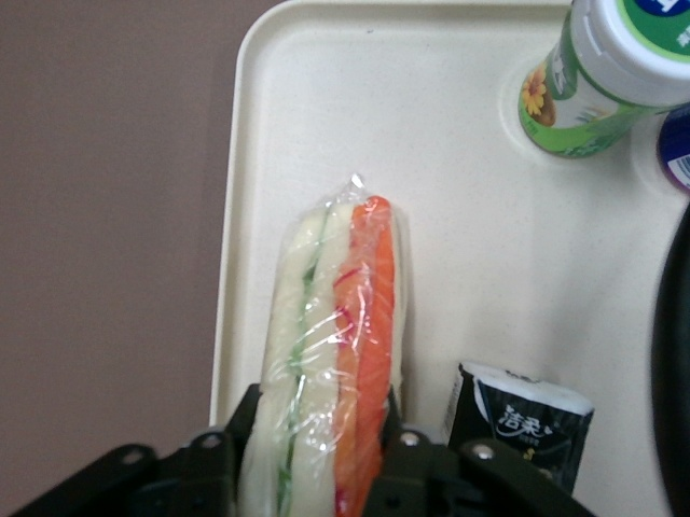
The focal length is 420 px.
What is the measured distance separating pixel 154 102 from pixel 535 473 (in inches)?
9.17

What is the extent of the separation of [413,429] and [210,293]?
0.136m

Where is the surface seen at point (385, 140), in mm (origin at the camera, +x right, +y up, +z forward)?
(17, 58, 203)

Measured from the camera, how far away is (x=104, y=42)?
0.223 meters

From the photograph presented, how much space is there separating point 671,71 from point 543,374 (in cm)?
13.1

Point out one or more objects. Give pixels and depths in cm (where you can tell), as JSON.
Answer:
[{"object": "sandwich", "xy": [328, 346], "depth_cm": 14.1}, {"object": "blue-lidded cup", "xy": [677, 151]}, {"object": "tray", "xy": [463, 270], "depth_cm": 19.7}, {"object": "small black pack", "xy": [521, 422], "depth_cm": 16.4}]

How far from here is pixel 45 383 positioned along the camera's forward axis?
0.219m

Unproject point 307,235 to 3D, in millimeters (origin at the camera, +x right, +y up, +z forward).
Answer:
(-18, 10, 182)

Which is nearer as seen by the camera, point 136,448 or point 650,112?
point 136,448

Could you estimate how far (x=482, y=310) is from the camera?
19.5 centimetres

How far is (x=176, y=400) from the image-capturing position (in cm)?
21.2

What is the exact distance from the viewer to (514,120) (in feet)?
0.645

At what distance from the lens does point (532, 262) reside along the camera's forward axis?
19.4 centimetres

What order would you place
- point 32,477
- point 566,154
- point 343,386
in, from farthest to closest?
point 32,477
point 566,154
point 343,386

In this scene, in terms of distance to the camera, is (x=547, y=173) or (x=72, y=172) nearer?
(x=547, y=173)

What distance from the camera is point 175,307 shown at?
214mm

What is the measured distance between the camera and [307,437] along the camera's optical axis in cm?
12.2

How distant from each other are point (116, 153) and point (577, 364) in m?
0.254
